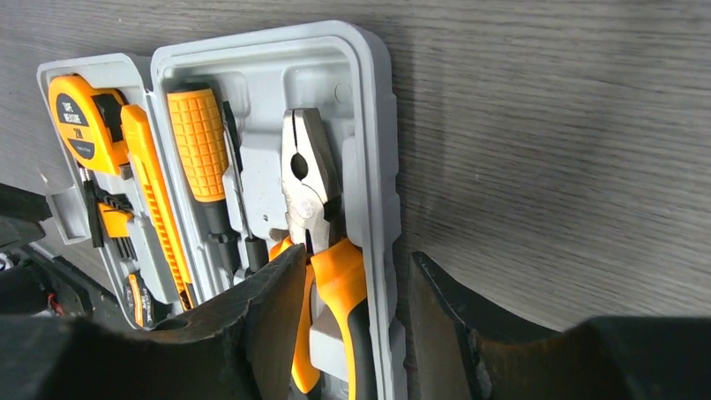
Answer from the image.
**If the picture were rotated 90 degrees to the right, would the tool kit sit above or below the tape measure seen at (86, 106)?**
below

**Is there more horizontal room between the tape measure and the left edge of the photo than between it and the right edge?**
no

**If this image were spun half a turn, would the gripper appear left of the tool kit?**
yes

